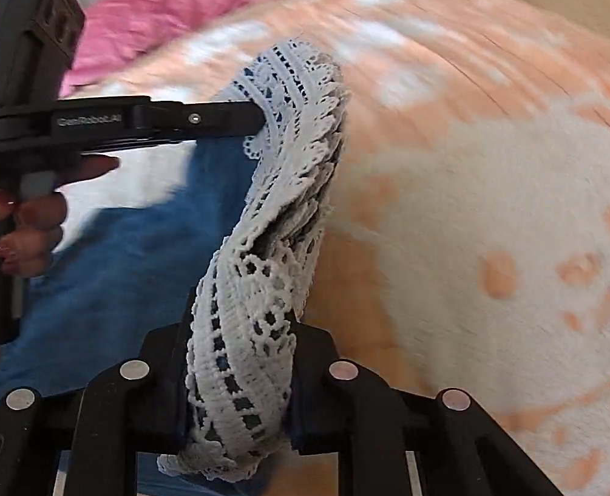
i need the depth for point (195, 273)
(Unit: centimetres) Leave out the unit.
22.9

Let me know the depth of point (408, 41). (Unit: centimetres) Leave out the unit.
34.4

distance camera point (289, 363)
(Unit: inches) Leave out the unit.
3.3

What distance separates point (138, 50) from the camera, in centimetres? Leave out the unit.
73.6

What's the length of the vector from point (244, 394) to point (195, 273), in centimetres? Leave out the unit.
16.2

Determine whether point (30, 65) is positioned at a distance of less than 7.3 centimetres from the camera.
no

